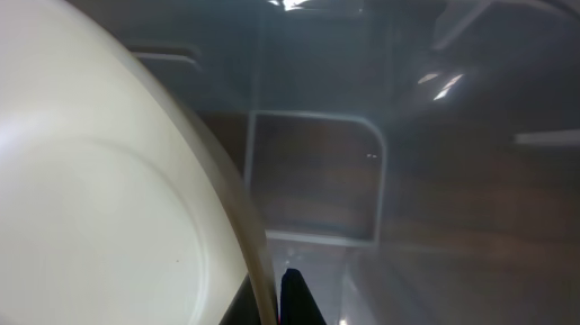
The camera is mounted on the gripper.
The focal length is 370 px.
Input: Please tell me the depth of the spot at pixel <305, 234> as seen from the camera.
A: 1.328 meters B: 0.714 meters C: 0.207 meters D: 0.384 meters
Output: C
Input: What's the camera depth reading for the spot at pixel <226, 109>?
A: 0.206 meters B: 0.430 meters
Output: A
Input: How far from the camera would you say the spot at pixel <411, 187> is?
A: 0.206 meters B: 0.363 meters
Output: A
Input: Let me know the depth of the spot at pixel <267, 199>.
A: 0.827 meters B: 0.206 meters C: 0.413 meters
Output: B
